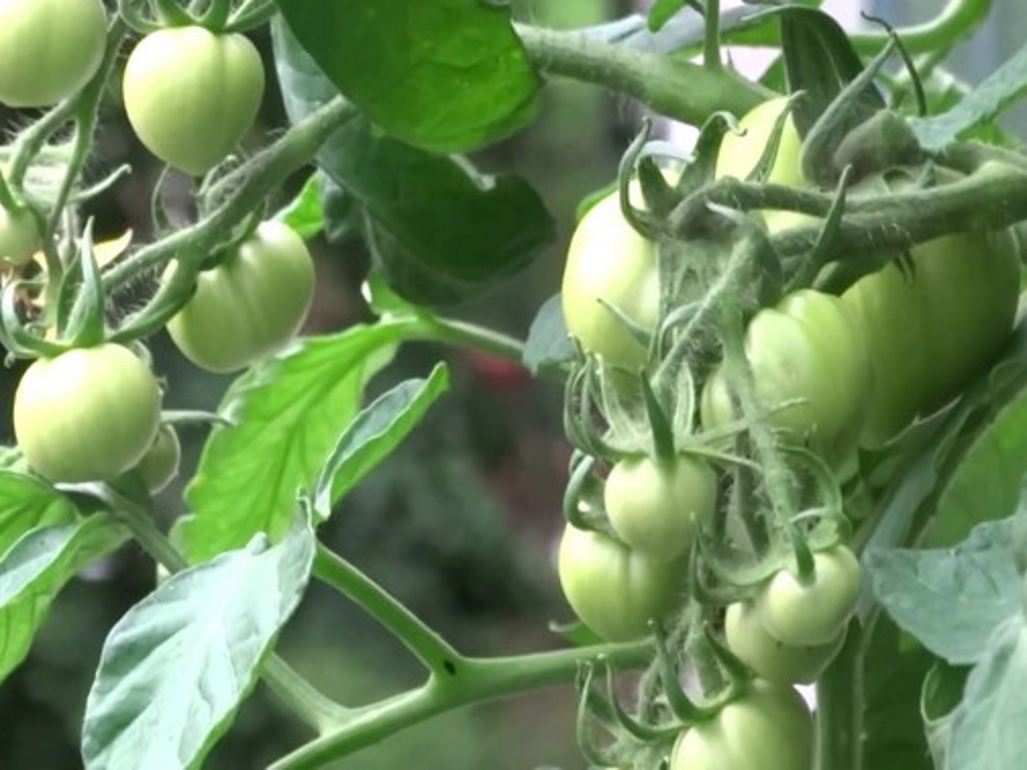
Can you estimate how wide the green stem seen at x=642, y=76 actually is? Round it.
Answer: 1 cm.
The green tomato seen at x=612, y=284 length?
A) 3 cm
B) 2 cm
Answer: A
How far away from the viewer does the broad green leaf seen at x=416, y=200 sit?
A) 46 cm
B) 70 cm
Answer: B
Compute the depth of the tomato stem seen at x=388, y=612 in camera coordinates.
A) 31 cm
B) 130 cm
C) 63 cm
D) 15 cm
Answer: C
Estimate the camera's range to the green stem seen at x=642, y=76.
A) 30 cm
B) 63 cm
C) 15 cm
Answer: B
